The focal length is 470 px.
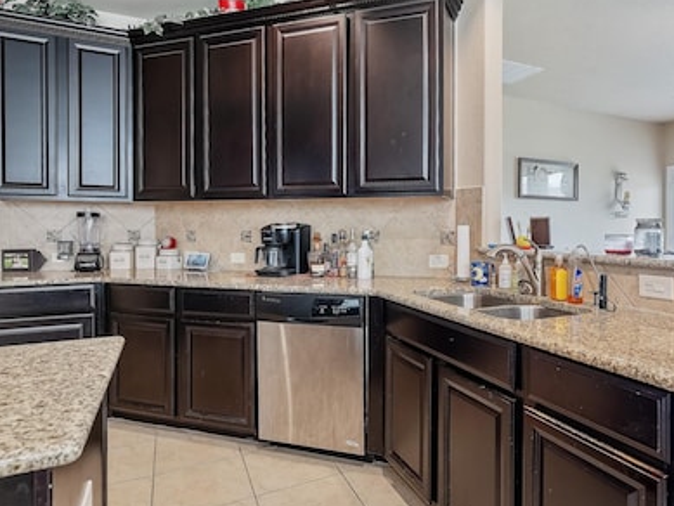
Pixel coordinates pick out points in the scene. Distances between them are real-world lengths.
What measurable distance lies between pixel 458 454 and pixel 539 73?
13.5 feet

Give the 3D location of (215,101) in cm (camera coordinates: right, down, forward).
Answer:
(-76, -99, 314)

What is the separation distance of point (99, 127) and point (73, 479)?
2.94 meters

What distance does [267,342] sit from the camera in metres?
2.71

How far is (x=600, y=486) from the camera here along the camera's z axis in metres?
1.20

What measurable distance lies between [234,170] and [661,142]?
655 centimetres

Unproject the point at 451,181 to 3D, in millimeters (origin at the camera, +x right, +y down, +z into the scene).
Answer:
(681, -426, 2707)

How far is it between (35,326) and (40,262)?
0.77 meters

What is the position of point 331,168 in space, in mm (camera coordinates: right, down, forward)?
(-17, -504, 2821)

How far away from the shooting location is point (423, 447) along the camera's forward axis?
2.04 m

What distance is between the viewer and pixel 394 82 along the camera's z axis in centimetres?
260

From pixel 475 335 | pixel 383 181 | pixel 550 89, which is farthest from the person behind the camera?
pixel 550 89

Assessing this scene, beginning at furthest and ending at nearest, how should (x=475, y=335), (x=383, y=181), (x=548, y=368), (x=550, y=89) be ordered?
(x=550, y=89) > (x=383, y=181) > (x=475, y=335) > (x=548, y=368)

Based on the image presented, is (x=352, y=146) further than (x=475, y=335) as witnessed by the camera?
Yes

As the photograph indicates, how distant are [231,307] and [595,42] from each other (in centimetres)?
361

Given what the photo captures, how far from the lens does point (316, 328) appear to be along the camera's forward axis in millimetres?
2586

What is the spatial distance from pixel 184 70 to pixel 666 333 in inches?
122

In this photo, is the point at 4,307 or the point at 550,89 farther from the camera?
the point at 550,89

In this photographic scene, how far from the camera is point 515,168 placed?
18.0 ft

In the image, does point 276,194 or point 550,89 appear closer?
point 276,194

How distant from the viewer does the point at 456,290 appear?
7.81 feet

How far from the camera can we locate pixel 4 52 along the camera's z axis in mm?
3224

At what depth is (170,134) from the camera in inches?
131
